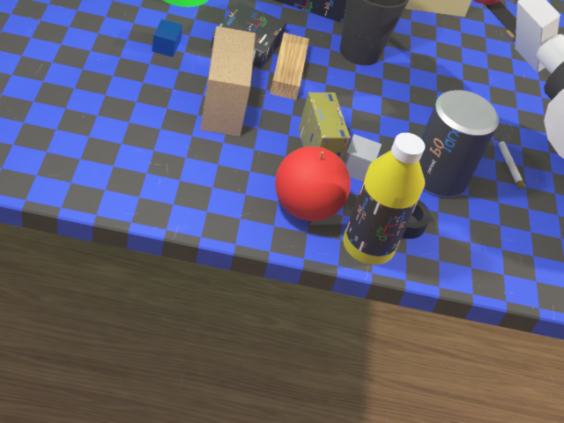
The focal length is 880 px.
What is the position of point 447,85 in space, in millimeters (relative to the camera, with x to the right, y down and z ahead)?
(225, -172, 1204)

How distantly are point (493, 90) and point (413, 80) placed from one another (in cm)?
11.5

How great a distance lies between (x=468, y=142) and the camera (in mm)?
984

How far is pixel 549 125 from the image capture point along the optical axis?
3.494ft

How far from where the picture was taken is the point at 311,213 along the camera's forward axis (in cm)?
94.9

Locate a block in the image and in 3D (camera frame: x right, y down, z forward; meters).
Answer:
(289,66), at (0.010, -0.185, 1.130)

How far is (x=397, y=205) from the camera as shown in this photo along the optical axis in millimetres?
892

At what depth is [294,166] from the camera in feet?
3.095

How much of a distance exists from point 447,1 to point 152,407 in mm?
858

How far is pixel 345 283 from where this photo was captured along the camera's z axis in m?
0.951

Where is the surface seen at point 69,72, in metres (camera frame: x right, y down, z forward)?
(-0.260, -0.169, 1.078)

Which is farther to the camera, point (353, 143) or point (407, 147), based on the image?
point (353, 143)

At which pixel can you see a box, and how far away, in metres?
[324,123], 1.009 metres

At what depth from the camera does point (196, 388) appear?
161.9 centimetres

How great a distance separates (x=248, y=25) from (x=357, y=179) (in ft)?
0.900

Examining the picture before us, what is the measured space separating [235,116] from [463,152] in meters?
0.266

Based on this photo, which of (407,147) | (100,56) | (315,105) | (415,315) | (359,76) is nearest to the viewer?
(407,147)

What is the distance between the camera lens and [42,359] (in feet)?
5.249
